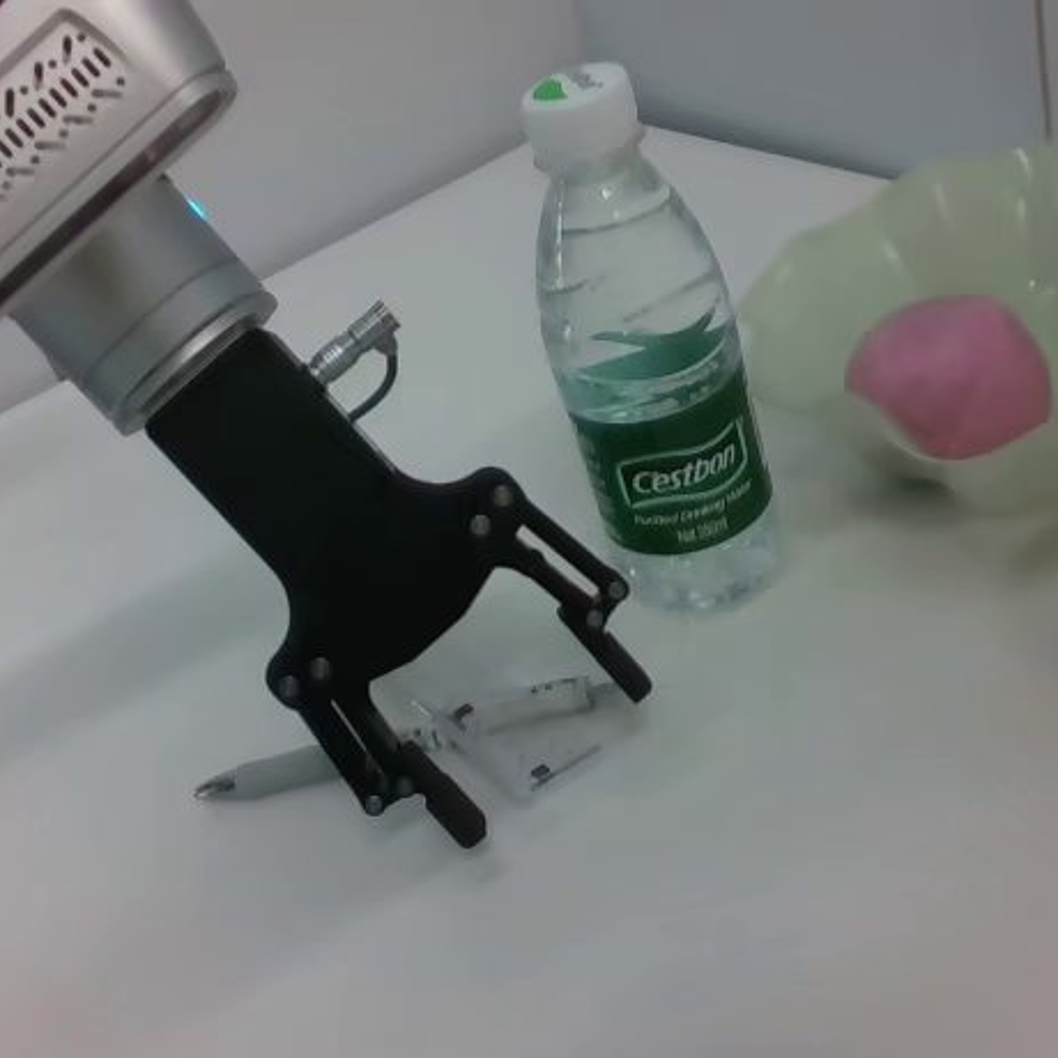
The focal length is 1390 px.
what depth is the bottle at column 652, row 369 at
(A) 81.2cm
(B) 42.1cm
(B) 42.1cm
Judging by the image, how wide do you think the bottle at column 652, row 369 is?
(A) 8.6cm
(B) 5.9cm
(B) 5.9cm
